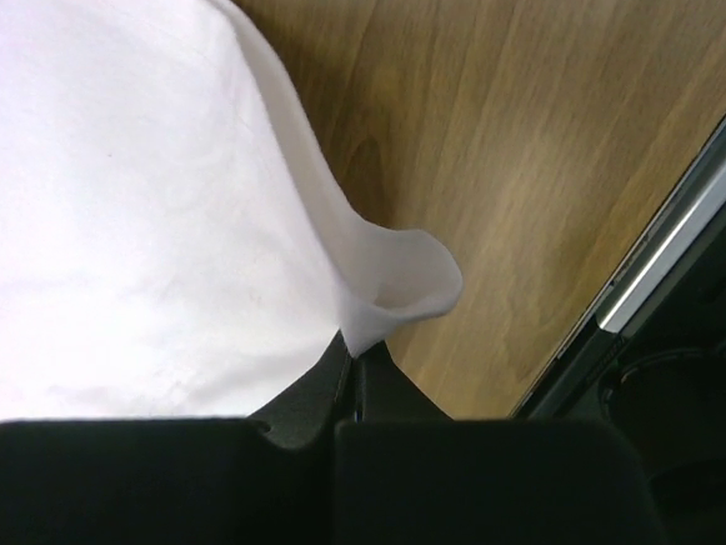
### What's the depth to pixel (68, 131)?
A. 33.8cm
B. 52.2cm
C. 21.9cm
C

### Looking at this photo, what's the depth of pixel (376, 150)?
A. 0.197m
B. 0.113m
A

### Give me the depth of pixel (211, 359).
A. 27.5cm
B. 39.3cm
A

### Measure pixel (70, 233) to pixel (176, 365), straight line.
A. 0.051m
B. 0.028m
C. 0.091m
C

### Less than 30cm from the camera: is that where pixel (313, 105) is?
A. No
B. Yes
B

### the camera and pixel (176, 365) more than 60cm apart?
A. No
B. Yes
A

